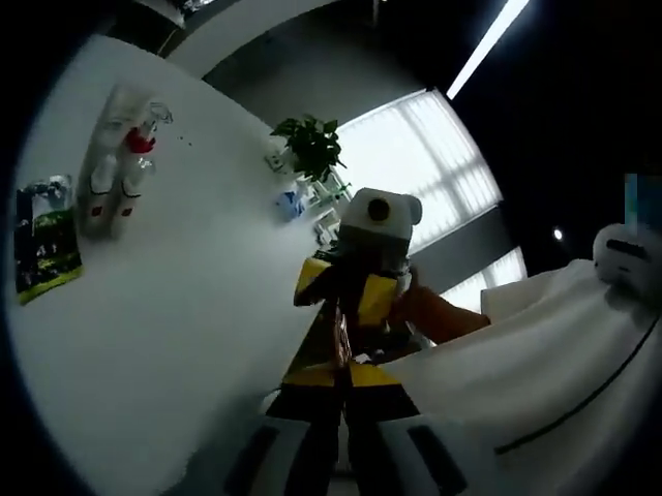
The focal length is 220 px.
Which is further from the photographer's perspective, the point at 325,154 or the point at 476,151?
the point at 476,151

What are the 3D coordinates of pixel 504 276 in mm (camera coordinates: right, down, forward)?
(2217, 199, 2357)

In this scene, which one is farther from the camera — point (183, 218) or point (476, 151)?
point (476, 151)

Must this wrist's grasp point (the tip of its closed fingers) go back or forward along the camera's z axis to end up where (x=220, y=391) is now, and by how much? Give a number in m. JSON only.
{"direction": "forward", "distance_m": 0.104}

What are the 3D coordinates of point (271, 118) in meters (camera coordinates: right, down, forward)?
(-0.840, -1.741, 2.139)

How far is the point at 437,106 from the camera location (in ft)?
6.446

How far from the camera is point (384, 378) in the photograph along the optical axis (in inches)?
3.39

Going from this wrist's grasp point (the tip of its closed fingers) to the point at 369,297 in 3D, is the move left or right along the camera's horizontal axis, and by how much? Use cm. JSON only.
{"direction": "right", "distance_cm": 2.1}

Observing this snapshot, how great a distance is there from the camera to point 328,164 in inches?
39.30

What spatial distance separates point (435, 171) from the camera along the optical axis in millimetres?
2180

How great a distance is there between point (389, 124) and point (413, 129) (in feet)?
0.926

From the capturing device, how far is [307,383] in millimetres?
84

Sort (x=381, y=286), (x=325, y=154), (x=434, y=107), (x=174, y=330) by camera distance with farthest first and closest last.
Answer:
(x=434, y=107), (x=325, y=154), (x=174, y=330), (x=381, y=286)

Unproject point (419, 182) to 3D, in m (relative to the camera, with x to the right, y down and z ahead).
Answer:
(0.884, -0.892, 2.234)

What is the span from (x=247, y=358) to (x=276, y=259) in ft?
1.016

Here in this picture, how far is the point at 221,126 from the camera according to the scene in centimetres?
61.8

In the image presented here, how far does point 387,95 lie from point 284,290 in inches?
101.74

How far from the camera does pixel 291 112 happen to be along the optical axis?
210.9cm

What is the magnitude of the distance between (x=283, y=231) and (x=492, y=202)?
103.97 inches

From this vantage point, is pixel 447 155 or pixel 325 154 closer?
pixel 325 154

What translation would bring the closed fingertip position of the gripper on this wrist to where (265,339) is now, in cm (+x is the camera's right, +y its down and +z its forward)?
(-13.9, 9.5, 25.0)

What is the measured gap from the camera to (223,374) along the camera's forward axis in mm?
251

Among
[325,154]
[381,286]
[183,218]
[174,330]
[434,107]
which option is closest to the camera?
[381,286]

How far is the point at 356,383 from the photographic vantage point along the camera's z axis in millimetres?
81

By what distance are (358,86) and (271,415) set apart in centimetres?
287.4

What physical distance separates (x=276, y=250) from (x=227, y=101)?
894mm

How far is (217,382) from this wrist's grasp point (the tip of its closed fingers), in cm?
23.1
